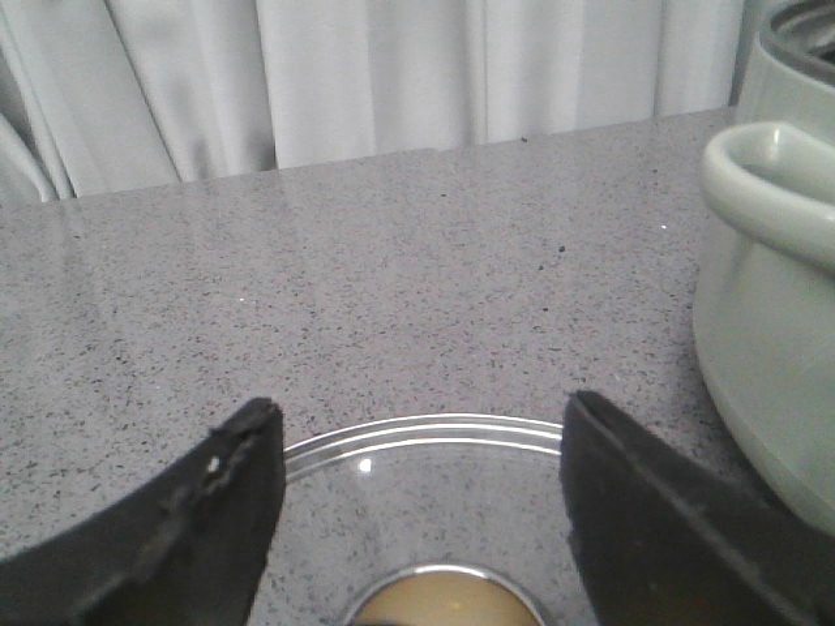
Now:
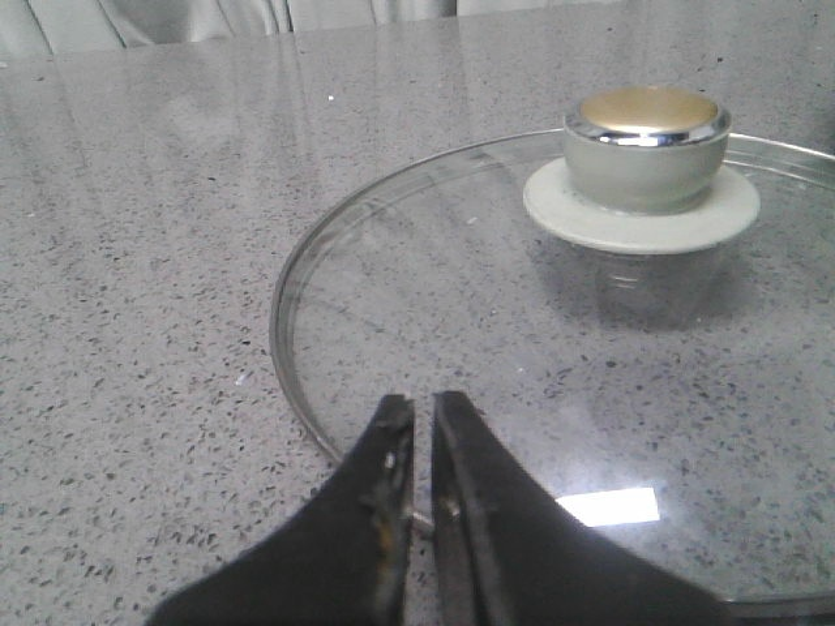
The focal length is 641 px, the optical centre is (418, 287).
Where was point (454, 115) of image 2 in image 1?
[251, 363]
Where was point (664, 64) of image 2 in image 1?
[503, 258]
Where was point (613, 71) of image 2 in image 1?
[447, 270]
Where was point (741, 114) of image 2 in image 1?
[592, 356]
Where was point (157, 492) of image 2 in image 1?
out of view
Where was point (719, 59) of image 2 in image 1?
[561, 248]
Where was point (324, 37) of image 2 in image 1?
[110, 207]
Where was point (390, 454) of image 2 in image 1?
on the gripper
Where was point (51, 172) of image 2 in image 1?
out of view
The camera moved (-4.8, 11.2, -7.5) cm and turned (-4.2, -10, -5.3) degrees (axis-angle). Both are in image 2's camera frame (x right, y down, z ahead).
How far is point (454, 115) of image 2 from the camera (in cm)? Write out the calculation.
In image 1: (251, 363)
Lens distortion: small
Corrected for the turn = (251, 363) rotated by (4.2, 10, 5.3) degrees = (363, 304)
Parallax in y = 304 − 115 = 189 px
Pixels from centre = 304 − 287 = 17 px
Depth = (focal length × move down − pixels from centre × move ahead) / parallax = (641 × 11.2 − 17 × (-7.5)) / 189 = (7179.2 − (-127.5)) / 189 = 7306.7 / 189 = 38.7 cm
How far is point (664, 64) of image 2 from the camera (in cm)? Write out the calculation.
In image 1: (503, 258)
Lens distortion: small
Corrected for the turn = (503, 258) rotated by (4.2, 10, 5.3) degrees = (626, 222)
Parallax in y = 222 − 64 = 158 px
Pixels from centre = 222 − 287 = -65 px
Depth = (focal length × move down − pixels from centre × move ahead) / parallax = (641 × 11.2 − (-65) × (-7.5)) / 158 = (7179.2 − 487.5) / 158 = 6691.7 / 158 = 42.4 cm
